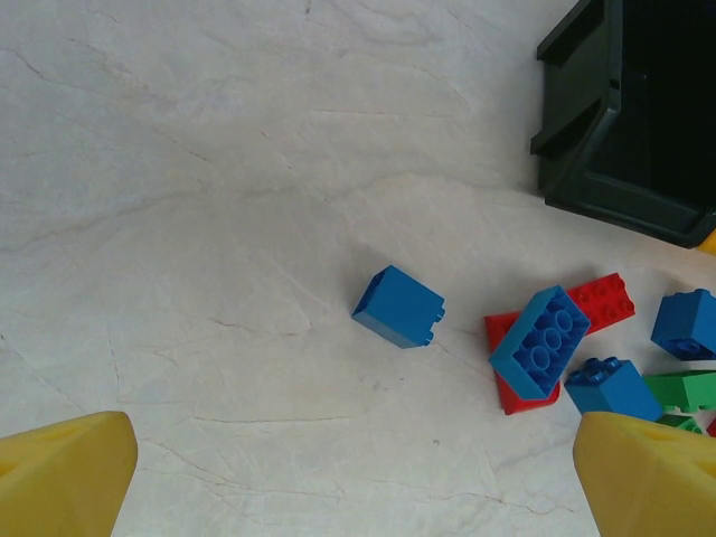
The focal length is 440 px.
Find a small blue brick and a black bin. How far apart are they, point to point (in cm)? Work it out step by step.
Small blue brick: pixel (533, 355), depth ≈ 24.9 cm
Black bin: pixel (624, 142), depth ≈ 34.8 cm
Offset in the image plane ≈ 19.0 cm
Depth offset = 34.8 - 24.9 = 9.9 cm
Total distance = √(offset in the image plane² + depth offset²) = √(19.0² + 9.9²) = 21.4 cm
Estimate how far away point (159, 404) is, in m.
0.23
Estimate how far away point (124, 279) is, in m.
0.24
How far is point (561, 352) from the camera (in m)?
0.26
